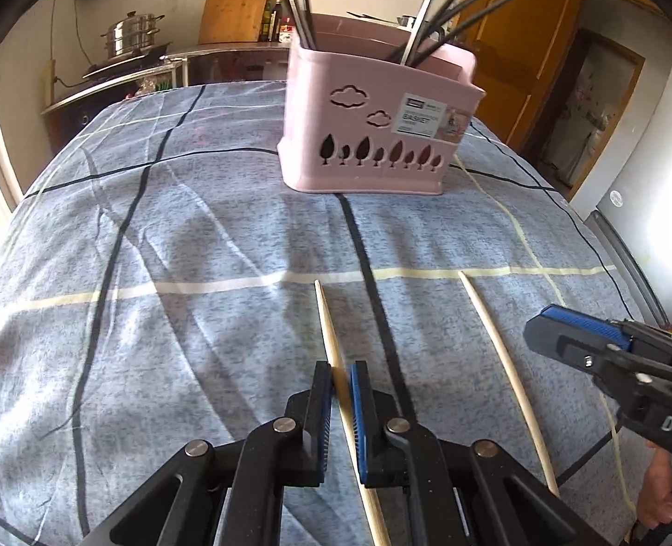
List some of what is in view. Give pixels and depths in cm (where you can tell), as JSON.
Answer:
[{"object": "fridge", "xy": [662, 180]}, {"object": "steel pot", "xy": [131, 36]}, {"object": "pink utensil basket", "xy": [370, 124], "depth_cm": 18.3}]

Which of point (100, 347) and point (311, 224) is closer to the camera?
point (100, 347)

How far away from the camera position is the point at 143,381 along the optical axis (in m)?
0.10

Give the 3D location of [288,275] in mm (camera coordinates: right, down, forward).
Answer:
(-26, 1, 155)

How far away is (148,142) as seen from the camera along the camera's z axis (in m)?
0.24

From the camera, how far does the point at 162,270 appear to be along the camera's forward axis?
0.14 meters

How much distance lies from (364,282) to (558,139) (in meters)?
3.71

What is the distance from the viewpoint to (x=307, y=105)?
166mm

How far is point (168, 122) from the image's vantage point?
0.917 feet

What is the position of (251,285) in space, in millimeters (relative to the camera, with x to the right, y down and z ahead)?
(-45, 6, 147)

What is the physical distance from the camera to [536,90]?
1.12m

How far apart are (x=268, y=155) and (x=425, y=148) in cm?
13.6

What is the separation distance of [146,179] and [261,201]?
11.5cm

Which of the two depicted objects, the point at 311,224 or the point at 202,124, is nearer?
the point at 311,224

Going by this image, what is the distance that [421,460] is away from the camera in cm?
5.9

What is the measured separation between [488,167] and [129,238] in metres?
0.39

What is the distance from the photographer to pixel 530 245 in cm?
22.3
